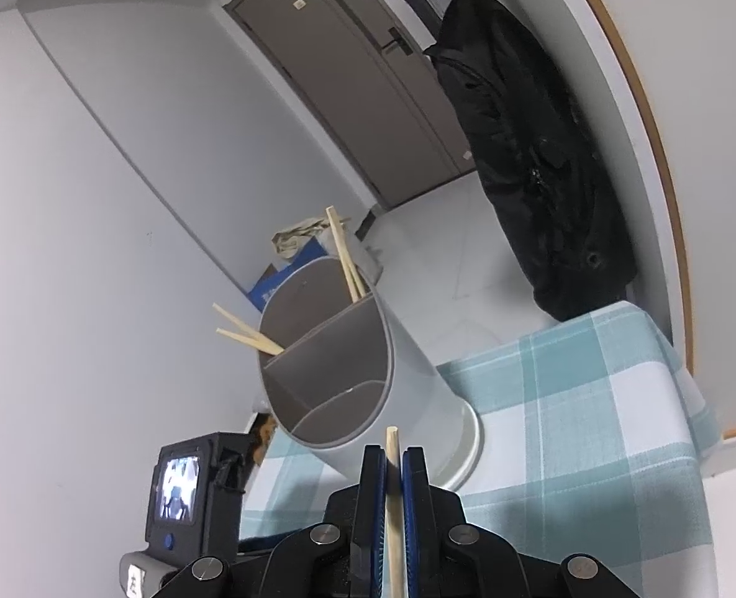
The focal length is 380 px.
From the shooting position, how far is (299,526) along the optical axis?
31.7 centimetres

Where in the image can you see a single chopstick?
[394,524]

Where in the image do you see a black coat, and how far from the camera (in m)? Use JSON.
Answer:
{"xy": [540, 176], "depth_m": 0.366}

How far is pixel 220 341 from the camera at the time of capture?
4.423ft

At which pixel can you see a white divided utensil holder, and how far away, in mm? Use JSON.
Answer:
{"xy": [359, 362], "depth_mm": 268}

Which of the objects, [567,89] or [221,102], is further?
[221,102]

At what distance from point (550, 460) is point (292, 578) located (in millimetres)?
227

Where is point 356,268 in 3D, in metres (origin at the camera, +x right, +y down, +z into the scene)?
(-0.008, -0.020, 0.257)

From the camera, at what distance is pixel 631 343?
0.827ft

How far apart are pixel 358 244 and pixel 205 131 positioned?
3.157ft

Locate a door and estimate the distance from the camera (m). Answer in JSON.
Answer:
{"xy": [359, 83], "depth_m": 2.197}

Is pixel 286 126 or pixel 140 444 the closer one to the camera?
pixel 140 444

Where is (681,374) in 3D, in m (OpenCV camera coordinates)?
(0.316, 0.064, 0.288)

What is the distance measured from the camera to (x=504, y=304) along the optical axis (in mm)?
1090

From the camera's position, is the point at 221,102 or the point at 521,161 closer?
the point at 521,161

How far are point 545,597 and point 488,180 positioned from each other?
41.6 centimetres

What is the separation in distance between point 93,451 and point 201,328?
23.50 inches

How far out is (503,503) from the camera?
22.2 centimetres

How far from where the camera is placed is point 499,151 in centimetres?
36.7

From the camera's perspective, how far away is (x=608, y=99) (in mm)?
209

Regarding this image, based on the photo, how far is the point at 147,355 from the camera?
43.08 inches
